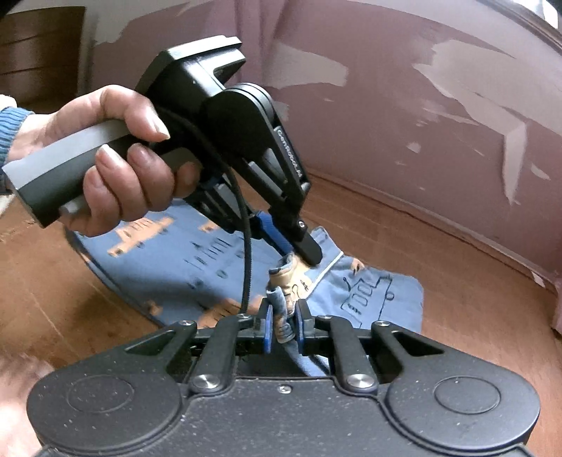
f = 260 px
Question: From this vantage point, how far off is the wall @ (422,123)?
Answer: About 48.0 cm.

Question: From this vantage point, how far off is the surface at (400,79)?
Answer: About 45.5 cm.

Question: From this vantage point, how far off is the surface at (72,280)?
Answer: About 21.0 cm.

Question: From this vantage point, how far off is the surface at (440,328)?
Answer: About 27.0 cm.

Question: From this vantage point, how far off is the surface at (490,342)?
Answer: About 25.6 cm.

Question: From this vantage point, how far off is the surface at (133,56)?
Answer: About 68.2 cm.

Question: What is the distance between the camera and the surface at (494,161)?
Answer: About 42.8 cm.

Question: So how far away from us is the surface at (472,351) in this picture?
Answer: About 24.3 cm.

